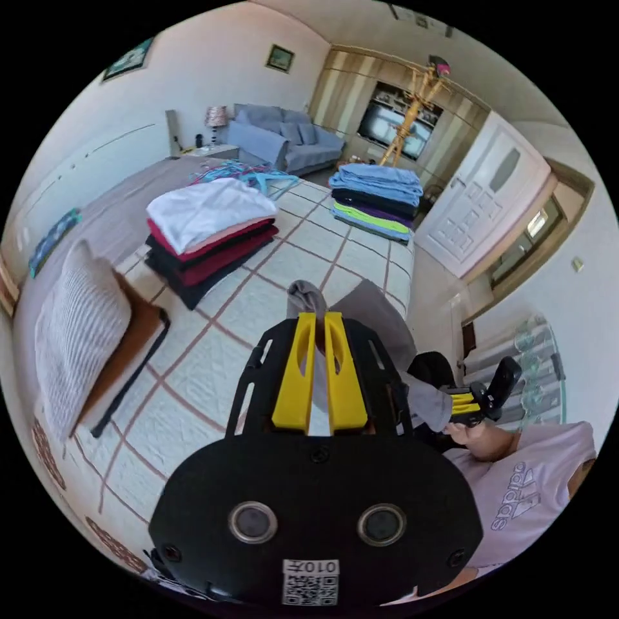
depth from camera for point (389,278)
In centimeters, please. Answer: 62.2cm
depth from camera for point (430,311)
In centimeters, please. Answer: 147.8cm
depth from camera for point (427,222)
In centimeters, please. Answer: 175.5cm
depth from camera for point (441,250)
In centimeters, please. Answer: 187.6cm
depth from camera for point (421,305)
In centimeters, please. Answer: 148.2cm
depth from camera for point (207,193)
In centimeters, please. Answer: 35.4cm
